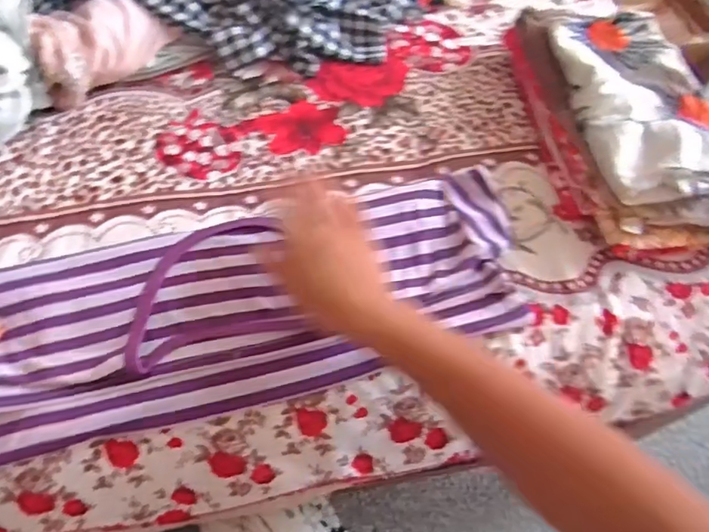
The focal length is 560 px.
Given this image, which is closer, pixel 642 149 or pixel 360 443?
pixel 360 443

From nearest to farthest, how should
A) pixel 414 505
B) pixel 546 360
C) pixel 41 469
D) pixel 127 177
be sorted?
pixel 41 469 → pixel 546 360 → pixel 127 177 → pixel 414 505

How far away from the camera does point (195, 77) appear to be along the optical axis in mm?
616

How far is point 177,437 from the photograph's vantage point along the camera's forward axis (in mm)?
419

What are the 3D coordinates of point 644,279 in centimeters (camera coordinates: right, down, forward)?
(25.8, 1.2, 52.6)

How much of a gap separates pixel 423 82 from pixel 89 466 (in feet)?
1.67

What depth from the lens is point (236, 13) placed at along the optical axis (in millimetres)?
622

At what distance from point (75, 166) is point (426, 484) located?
2.275 feet

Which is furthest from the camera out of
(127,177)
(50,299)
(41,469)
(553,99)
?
(553,99)

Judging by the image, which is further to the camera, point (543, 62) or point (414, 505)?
point (414, 505)

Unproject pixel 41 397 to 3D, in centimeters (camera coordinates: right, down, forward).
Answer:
(-23.2, 9.7, 39.9)

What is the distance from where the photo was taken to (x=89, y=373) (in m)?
0.41

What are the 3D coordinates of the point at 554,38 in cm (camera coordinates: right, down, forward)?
(20.4, -23.4, 60.2)

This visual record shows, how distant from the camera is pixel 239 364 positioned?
0.43 m

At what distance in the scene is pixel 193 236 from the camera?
47.4cm

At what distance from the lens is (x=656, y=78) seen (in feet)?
1.86

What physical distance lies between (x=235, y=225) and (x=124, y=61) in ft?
0.81

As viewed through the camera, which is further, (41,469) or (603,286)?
(603,286)

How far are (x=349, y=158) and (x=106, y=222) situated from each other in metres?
0.24

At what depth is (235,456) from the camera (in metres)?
0.43

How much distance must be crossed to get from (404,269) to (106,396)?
26.2 centimetres

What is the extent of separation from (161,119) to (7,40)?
0.15 m

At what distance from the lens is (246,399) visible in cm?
43.0
